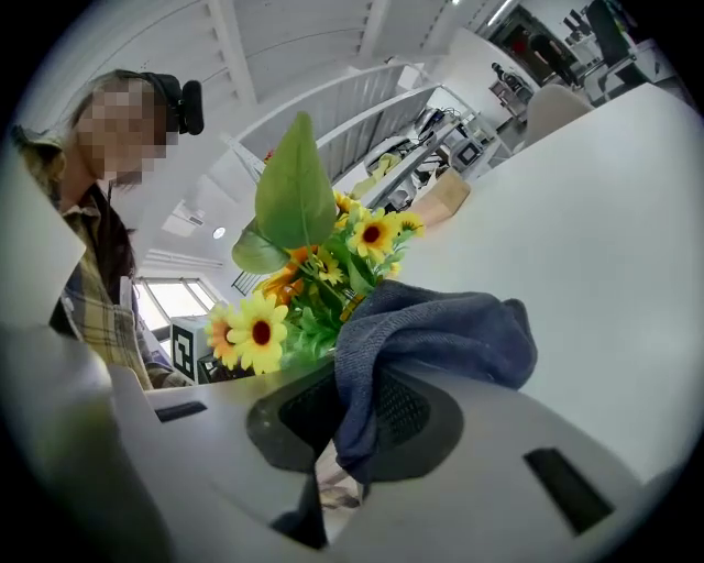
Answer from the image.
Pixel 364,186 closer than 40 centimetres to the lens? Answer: No.
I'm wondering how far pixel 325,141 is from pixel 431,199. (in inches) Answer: Approx. 31.2 inches.
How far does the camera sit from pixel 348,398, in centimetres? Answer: Approx. 8.1 centimetres.
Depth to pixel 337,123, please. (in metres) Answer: Approx. 1.283 metres.
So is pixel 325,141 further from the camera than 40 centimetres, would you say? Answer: Yes.
